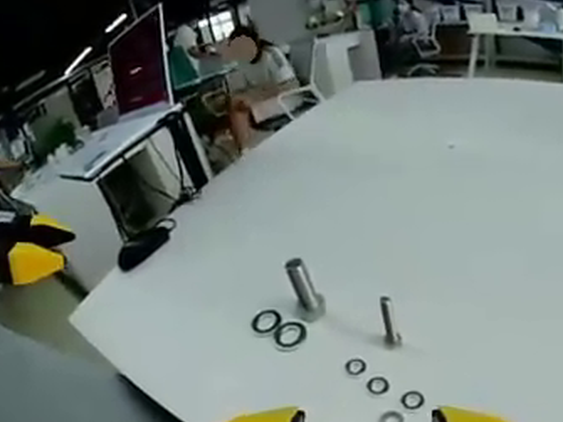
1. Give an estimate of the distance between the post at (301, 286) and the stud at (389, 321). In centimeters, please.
approximately 9.7 centimeters
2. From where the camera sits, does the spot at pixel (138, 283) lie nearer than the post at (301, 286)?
no
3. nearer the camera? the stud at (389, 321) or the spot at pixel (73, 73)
the stud at (389, 321)
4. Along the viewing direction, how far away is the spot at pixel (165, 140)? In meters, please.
approximately 2.450 meters
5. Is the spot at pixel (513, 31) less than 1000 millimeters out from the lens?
no
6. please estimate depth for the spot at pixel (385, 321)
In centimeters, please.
approximately 28.2 centimeters
